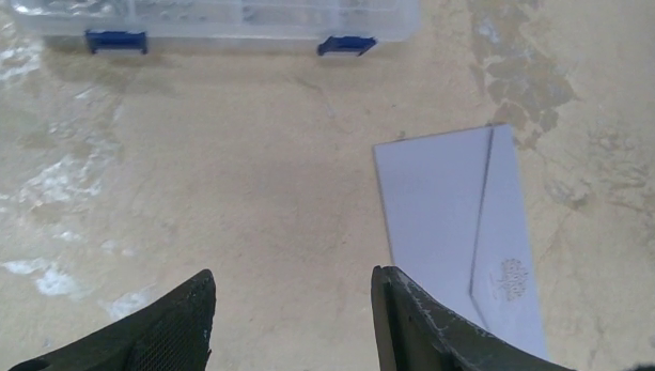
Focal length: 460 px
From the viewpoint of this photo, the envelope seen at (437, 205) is 311mm away.
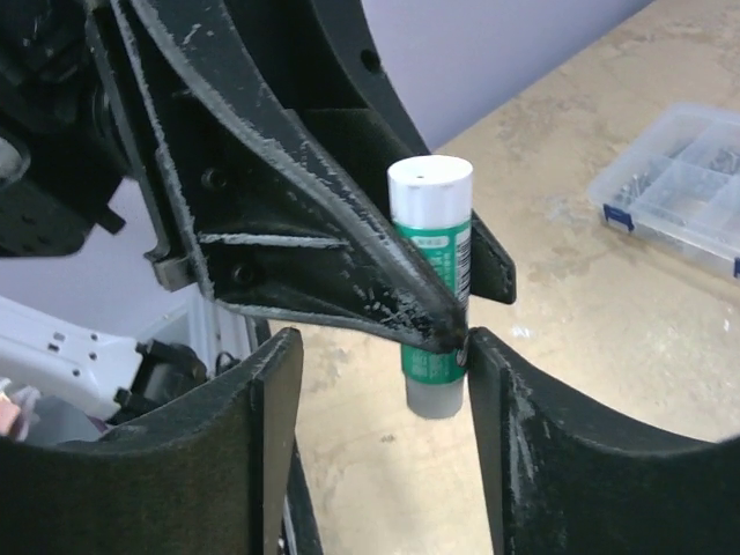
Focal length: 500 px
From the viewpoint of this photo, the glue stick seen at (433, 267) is 119mm away.
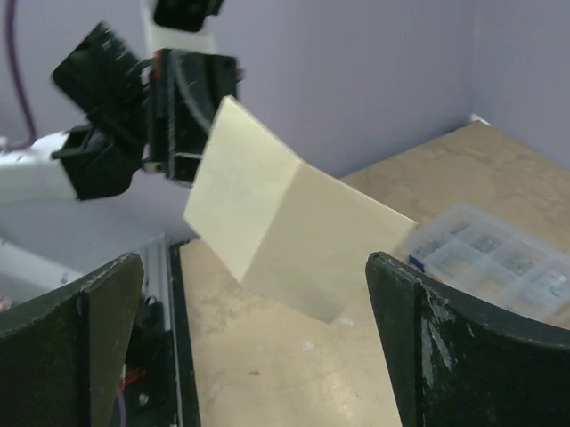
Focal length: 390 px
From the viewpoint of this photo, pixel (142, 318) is 625mm away.
